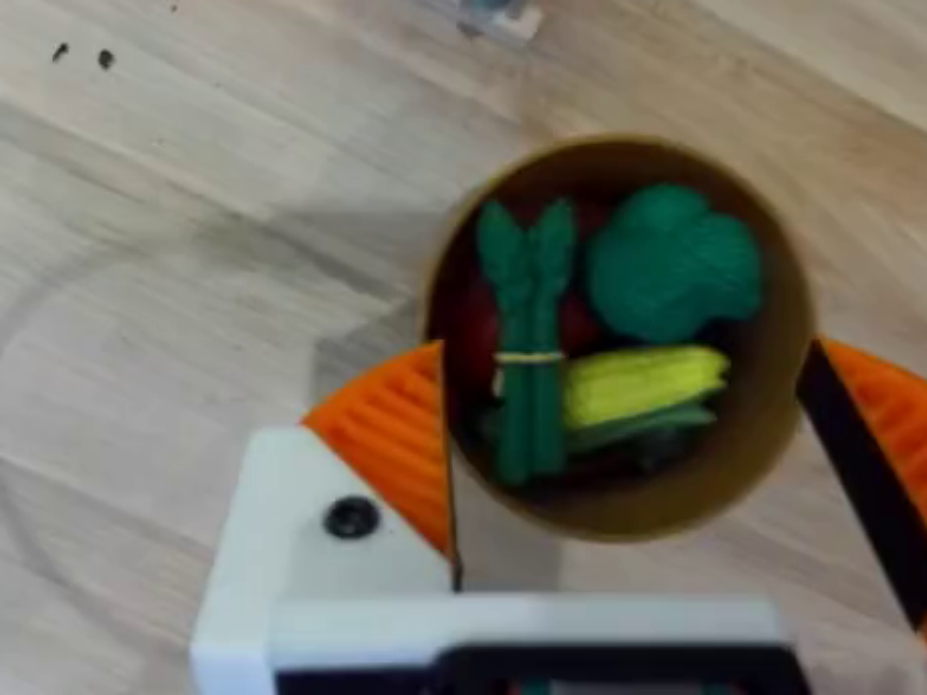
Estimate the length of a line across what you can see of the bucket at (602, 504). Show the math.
Actual size ~ 14.0 cm
Opposite edges: (574, 139), (669, 532)
Apparent size = sqrt((669 - 574)**2 + (532 - 139)**2) = 404 px
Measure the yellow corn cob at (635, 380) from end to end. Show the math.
Actual size ~ 5.8 cm
Opposite edges: (564, 397), (727, 360)
Apparent size = sqrt((727 - 564)**2 + (397 - 360)**2) = 167 px
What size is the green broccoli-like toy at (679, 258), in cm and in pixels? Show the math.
Actual size ~ 5.4 cm
Opposite edges: (589, 292), (750, 233)
Apparent size = sqrt((750 - 589)**2 + (292 - 233)**2) = 171 px
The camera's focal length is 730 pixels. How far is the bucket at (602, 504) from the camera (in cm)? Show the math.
Distance from the camera = focal length * actual size / apparent size = 730 * 14.0 / 404 = 25.3 cm
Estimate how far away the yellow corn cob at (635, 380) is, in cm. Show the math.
Distance from the camera = focal length * actual size / apparent size = 730 * 5.8 / 167 = 25.4 cm
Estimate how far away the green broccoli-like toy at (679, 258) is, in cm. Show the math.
Distance from the camera = focal length * actual size / apparent size = 730 * 5.4 / 171 = 23.1 cm
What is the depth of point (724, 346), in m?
0.293
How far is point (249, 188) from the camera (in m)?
0.325
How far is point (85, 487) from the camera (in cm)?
31.7
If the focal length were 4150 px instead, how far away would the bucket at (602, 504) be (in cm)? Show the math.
Distance from the camera = focal length * actual size / apparent size = 4150 * 14.0 / 404 = 143.8 cm
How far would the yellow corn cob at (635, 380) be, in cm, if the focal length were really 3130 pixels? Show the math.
Distance from the camera = focal length * actual size / apparent size = 3130 * 5.8 / 167 = 108.7 cm
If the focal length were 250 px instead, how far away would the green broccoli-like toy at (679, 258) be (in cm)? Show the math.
Distance from the camera = focal length * actual size / apparent size = 250 * 5.4 / 171 = 7.9 cm
